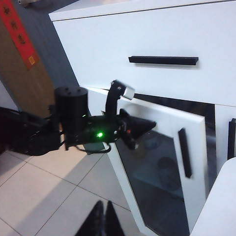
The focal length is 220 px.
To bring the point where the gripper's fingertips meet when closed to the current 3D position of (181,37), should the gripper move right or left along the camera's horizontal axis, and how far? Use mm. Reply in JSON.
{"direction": "right", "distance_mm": 119}

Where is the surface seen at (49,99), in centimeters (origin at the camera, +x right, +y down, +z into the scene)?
(-64.1, -17.4, 212.8)

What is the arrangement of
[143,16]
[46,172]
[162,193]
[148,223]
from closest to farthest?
[143,16], [162,193], [148,223], [46,172]

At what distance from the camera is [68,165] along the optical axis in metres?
1.76

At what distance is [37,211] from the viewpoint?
4.833ft

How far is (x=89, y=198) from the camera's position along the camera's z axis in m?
1.46

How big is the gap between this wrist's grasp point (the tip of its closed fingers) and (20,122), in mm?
306

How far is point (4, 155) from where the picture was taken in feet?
6.77

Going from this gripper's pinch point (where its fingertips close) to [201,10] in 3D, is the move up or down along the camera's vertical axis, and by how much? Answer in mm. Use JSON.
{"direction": "up", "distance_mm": 206}

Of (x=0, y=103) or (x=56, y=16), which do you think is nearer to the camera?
(x=56, y=16)

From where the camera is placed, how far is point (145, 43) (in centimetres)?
45.0

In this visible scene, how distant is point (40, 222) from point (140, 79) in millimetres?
1262

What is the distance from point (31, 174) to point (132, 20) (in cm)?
164.2

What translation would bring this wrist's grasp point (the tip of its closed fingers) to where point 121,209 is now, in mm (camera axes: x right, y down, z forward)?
(26, 515, 1256)

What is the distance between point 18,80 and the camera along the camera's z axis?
6.001 ft

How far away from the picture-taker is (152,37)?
1.420 ft

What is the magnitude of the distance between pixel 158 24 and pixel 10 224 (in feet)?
5.04

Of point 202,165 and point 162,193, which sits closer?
point 202,165

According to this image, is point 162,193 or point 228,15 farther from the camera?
point 162,193

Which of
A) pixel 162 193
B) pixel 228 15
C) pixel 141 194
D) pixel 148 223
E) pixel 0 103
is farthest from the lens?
pixel 0 103

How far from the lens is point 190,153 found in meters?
0.53

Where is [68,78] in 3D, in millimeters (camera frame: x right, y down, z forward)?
(-293, -238, 1336)

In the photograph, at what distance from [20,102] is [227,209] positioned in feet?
5.99

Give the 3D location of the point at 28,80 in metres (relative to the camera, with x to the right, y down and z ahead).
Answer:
(-0.749, -0.314, 1.896)

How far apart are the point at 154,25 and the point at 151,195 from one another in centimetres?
67.0

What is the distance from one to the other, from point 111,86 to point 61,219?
1210 mm

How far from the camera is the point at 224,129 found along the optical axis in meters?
0.46
